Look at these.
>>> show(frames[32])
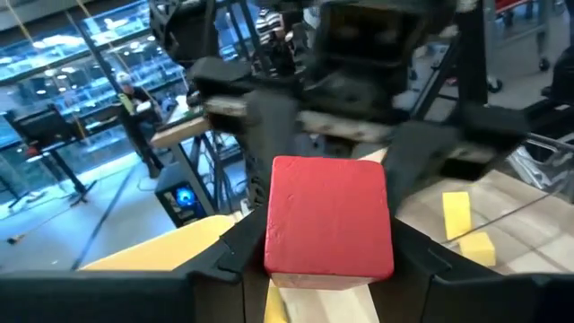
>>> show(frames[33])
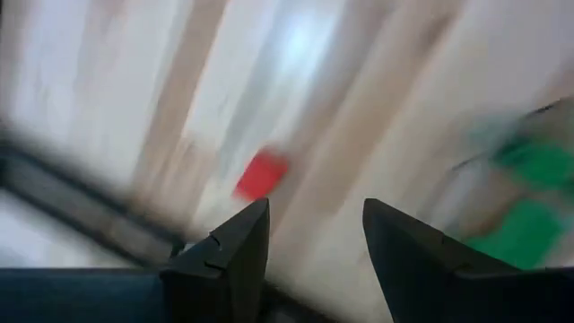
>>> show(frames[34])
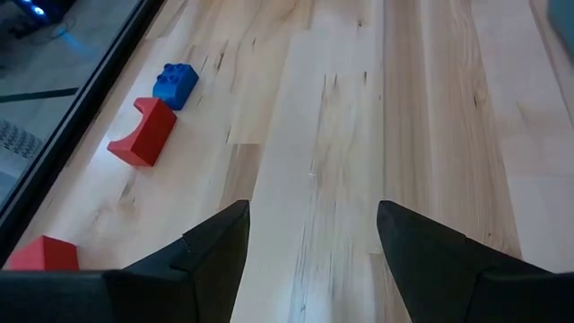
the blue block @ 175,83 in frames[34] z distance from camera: 0.30 m
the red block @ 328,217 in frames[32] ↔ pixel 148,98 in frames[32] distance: 3.84 m
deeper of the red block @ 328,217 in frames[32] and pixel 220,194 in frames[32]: pixel 220,194 in frames[32]
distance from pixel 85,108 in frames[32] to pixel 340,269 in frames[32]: 4.32 m
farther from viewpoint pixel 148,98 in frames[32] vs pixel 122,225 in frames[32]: pixel 148,98 in frames[32]
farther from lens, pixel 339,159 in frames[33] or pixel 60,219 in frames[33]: pixel 60,219 in frames[33]
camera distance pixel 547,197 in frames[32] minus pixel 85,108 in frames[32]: -3.11 m
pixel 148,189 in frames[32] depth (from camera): 3.27 m
